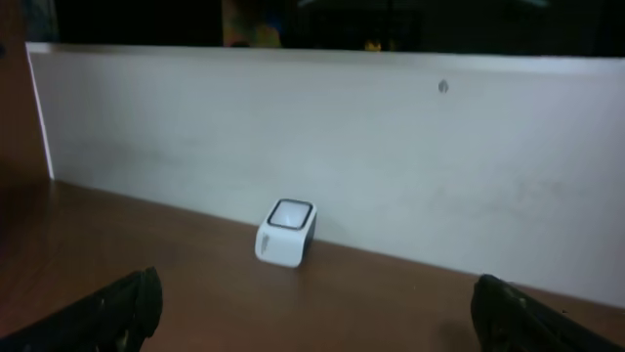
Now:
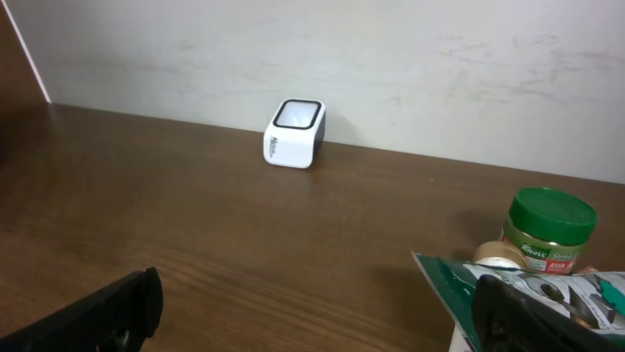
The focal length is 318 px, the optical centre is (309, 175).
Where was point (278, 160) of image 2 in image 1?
[269, 258]
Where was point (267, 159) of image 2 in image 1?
[258, 256]
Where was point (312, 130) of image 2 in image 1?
[304, 231]
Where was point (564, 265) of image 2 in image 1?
out of view
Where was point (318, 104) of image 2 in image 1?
[310, 205]
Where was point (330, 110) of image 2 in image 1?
[320, 211]
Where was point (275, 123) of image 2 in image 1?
[269, 221]
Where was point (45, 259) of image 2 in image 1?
out of view
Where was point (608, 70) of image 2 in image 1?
[564, 196]
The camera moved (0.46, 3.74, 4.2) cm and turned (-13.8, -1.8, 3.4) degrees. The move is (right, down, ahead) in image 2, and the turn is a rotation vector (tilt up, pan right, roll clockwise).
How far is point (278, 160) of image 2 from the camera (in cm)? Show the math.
Same point in image 1: (269, 258)
Lens distortion: small
With the camera's turn undone = (269, 258) rotated by (13.8, 1.8, -3.4) degrees = (283, 181)
Parallax in y = 181 - 160 = 21 px
Pixels from centre = 181 - 175 = 6 px
Depth = (focal length * move down - pixels from centre * move ahead) / parallax = (318 * 3.74 - 6 * 4.2) / 21 = (1189.32 - 25.2) / 21 = 1164.12 / 21 = 55.4 cm
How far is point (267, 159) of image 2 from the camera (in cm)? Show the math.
Same point in image 1: (258, 256)
Lens distortion: small
With the camera's turn undone = (258, 256) rotated by (13.8, 1.8, -3.4) degrees = (272, 180)
Parallax in y = 180 - 159 = 21 px
Pixels from centre = 180 - 175 = 5 px
Depth = (focal length * move down - pixels from centre * move ahead) / parallax = (318 * 3.74 - 5 * 4.2) / 21 = (1189.32 - 21) / 21 = 1168.32 / 21 = 55.6 cm
